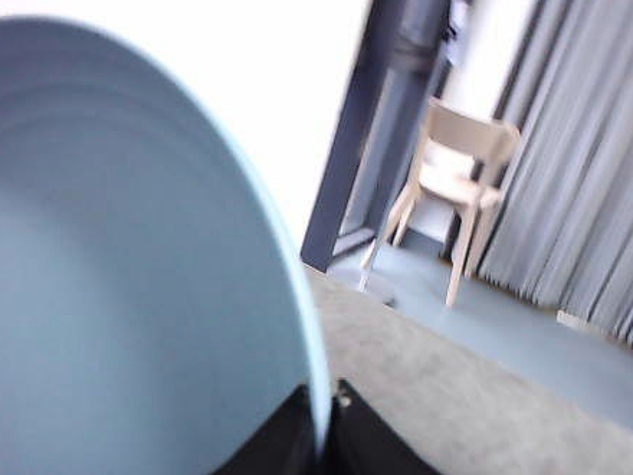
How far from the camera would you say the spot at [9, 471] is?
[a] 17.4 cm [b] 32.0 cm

a

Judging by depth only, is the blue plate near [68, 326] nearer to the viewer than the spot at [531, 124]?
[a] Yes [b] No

a

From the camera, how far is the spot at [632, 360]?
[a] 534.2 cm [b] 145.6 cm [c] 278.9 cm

c

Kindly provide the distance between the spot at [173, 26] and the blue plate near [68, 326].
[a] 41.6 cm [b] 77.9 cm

b

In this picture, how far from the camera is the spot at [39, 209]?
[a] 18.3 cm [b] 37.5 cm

a

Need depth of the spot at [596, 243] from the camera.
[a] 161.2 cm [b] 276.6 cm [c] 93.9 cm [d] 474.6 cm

b

